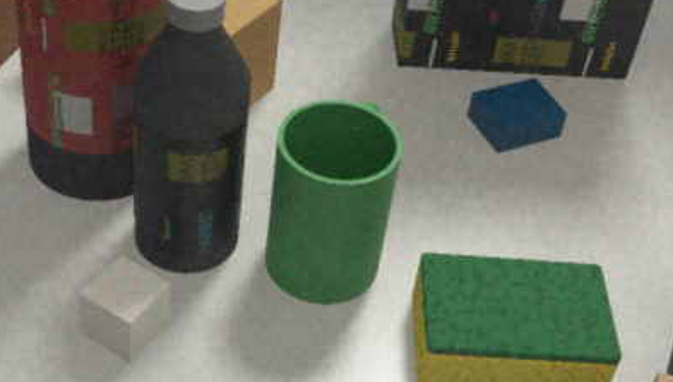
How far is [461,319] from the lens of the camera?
64.1 cm

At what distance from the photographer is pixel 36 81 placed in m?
0.676

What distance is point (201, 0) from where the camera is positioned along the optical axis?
23.17 inches

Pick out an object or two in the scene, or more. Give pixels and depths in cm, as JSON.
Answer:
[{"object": "sponge", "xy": [512, 328], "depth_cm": 64.1}, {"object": "mug", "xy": [327, 214], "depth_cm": 63.8}, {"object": "bottle", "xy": [190, 134], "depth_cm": 61.8}]

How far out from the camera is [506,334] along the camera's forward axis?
637 mm

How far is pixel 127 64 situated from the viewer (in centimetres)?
66.1

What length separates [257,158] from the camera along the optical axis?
2.532ft

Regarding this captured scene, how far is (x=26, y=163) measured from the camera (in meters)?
0.745

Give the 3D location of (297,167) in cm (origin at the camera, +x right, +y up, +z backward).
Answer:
(-2.1, 1.3, -62.7)

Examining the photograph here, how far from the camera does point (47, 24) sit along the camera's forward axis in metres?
0.640
